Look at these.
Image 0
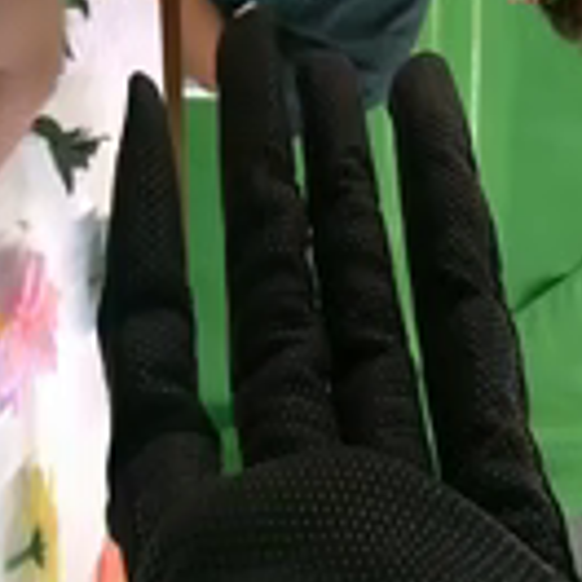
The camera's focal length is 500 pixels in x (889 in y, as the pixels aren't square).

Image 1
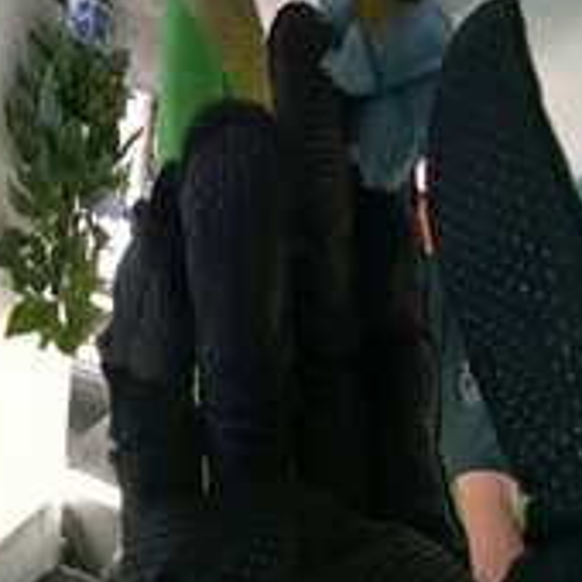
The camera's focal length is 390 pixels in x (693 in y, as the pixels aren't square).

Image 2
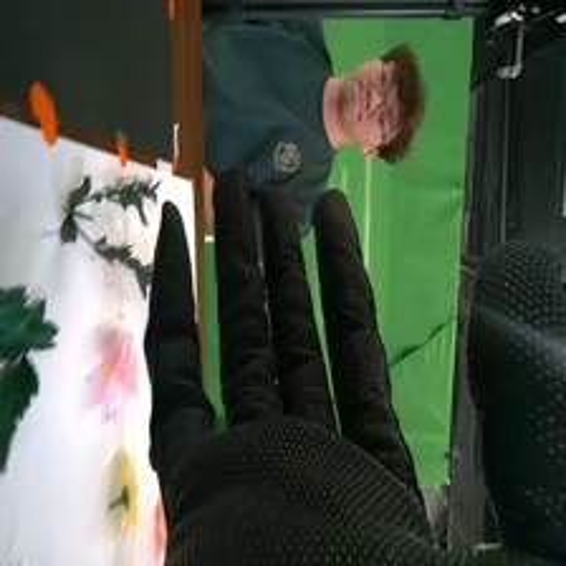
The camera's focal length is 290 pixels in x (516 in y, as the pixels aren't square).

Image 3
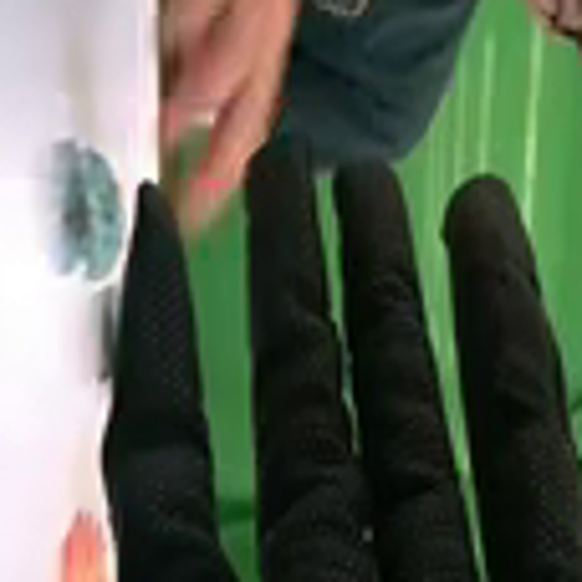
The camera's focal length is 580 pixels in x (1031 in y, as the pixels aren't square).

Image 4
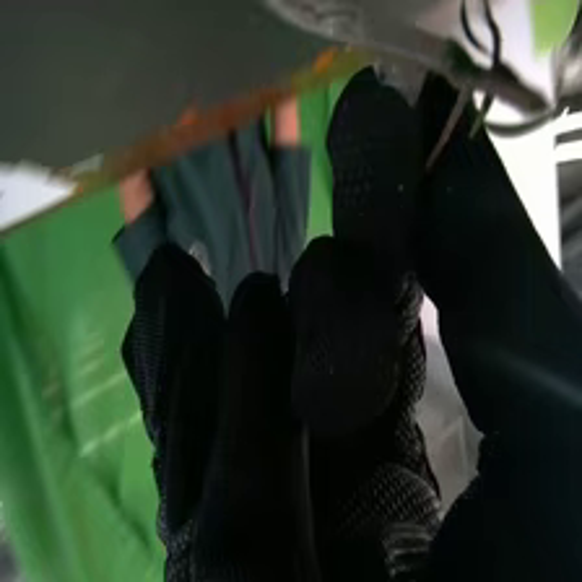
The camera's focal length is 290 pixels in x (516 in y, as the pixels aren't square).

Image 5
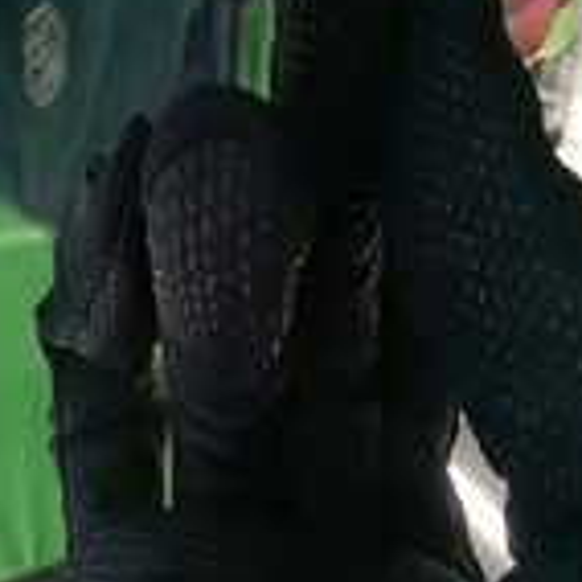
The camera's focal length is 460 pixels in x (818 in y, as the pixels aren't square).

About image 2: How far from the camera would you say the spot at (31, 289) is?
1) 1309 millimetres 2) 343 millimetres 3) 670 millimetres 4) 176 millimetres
4

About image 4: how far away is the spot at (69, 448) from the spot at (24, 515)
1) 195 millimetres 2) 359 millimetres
1

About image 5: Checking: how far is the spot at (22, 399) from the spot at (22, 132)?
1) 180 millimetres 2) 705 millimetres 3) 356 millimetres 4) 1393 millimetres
2

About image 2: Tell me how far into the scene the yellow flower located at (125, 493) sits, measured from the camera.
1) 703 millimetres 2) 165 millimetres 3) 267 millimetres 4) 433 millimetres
3

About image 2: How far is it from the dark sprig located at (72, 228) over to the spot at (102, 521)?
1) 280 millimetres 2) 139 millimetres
2

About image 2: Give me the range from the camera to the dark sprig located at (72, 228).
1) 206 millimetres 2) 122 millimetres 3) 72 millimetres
1

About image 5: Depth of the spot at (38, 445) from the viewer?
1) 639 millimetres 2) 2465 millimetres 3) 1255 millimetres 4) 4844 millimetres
3

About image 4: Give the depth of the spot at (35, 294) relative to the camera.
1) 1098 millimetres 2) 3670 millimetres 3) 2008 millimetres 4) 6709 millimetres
1

